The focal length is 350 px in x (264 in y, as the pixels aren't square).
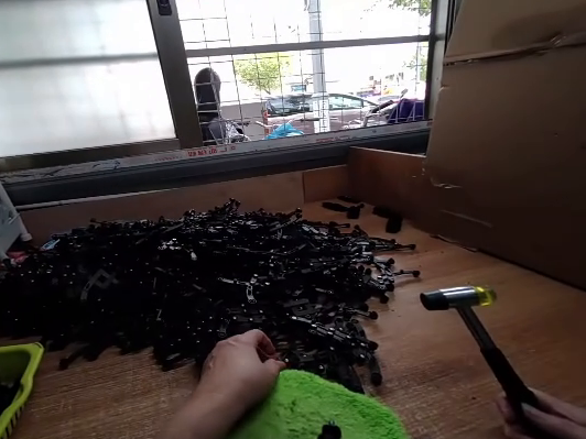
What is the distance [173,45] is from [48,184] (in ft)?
1.717

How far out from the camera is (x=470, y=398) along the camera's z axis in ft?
1.342

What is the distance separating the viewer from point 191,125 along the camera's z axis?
2.699ft

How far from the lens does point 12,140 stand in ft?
2.368

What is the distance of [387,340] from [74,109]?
2.966 feet

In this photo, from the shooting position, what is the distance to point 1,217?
641 millimetres

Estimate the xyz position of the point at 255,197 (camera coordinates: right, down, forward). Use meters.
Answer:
(-0.114, -0.086, 0.997)

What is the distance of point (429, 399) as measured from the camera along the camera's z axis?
1.330 ft

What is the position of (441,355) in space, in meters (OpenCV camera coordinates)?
(0.162, 0.204, 0.456)

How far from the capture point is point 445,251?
0.722 meters

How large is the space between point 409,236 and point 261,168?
16.80 inches

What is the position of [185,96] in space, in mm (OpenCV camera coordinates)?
(-264, -403, 791)

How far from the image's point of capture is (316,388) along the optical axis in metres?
0.375

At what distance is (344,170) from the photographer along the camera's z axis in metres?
1.061

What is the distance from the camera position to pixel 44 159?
72.2cm

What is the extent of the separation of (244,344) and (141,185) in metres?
0.603

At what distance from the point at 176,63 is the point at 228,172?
1.219ft

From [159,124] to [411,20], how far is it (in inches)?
299.08

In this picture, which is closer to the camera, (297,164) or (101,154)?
(101,154)
